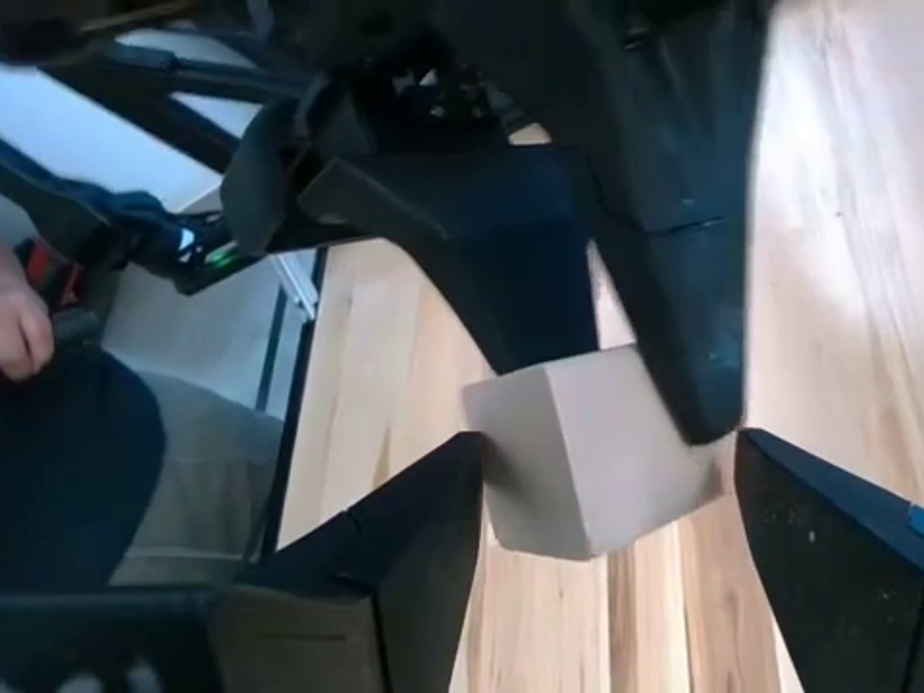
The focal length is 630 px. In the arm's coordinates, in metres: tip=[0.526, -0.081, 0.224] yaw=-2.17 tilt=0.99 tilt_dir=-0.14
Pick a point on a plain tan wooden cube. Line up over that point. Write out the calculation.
Plain tan wooden cube: at (597, 478)
Going straight down, the gripper lands at: (615, 454)
Gap right in the image ~ 0.001 m
Gap up in the image ~ -0.007 m
Image right, in the arm's axes = (cos(yaw), sin(yaw)) = (cos(-2.17), sin(-2.17)) = (-0.564, -0.826)
Image up, in the arm's axes = (-sin(yaw), cos(yaw)) = (0.826, -0.564)
Move = gap right * image right + gap up * image up = 0.001 * (-0.564, -0.826) + (-0.007) * (0.826, -0.564) = (-0.006, 0.003) m
Goal = tip + move = (0.526, -0.081) + (-0.006, 0.003) = (0.520, -0.078) m
Distance to move = sqrt((-0.006)**2 + 0.003**2) = 0.007 m
Lined up to begin with (within 0.02 m)? 0.007 < 0.02, so yes
